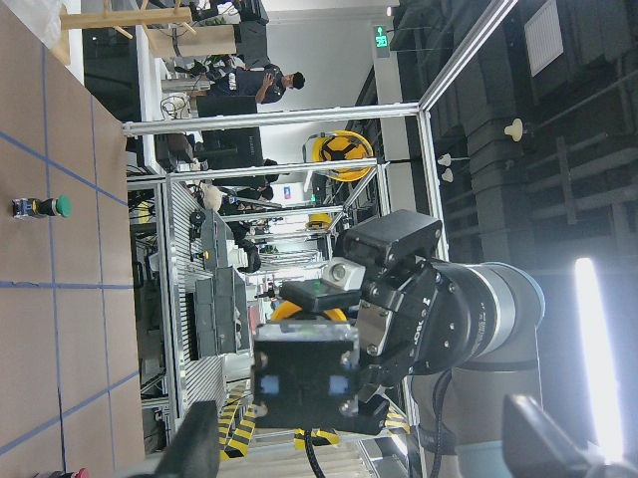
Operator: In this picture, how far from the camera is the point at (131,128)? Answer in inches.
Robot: About 53.7in from the camera.
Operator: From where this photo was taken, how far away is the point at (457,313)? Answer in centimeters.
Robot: Around 32.8cm.
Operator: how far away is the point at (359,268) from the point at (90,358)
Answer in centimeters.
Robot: Roughly 92.2cm in a straight line.
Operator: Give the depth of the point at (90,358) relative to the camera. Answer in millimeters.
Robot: Around 985mm.
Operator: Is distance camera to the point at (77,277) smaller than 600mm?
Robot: No.
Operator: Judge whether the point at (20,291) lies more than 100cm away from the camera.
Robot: No.
